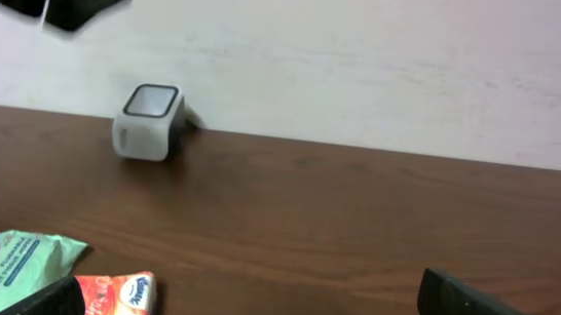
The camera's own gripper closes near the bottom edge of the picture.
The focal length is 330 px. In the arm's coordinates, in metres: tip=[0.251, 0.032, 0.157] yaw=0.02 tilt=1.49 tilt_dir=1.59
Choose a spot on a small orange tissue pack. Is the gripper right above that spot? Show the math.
Small orange tissue pack: pixel (115, 305)
Going straight down, the gripper lands: below the image
Gap right in the image ≈ -0.092 m
Gap up in the image ≈ 0.105 m
Image right, in the arm's axes = (cos(yaw), sin(yaw)) = (cos(0.02), sin(0.02)) = (1.000, 0.020)
Image up, in the arm's axes = (-sin(yaw), cos(yaw)) = (-0.020, 1.000)
Move = gap right × image right + gap up × image up = -0.092 × (1.000, 0.020) + 0.105 × (-0.020, 1.000) = (-0.094, 0.103) m
Goal = tip + move = (0.251, 0.032) + (-0.094, 0.103) = (0.157, 0.135) m
Distance to move = √((-0.094)² + 0.103²) = 0.139 m
Lined up (within 0.02 m)? 0.139 ≥ 0.02, so no
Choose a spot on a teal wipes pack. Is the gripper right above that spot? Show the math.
Teal wipes pack: pixel (4, 279)
Going straight down, the gripper lands: below the image
Gap right in the image ≈ -0.189 m
Gap up in the image ≈ 0.126 m
Image right, in the arm's axes = (cos(yaw), sin(yaw)) = (cos(0.02), sin(0.02)) = (1.000, 0.020)
Image up, in the arm's axes = (-sin(yaw), cos(yaw)) = (-0.020, 1.000)
Move = gap right × image right + gap up × image up = -0.189 × (1.000, 0.020) + 0.126 × (-0.020, 1.000) = (-0.192, 0.122) m
Goal = tip + move = (0.251, 0.032) + (-0.192, 0.122) = (0.059, 0.154) m
Distance to move = √((-0.192)² + 0.122²) = 0.227 m
Lined up (within 0.02 m)? 0.227 ≥ 0.02, so no
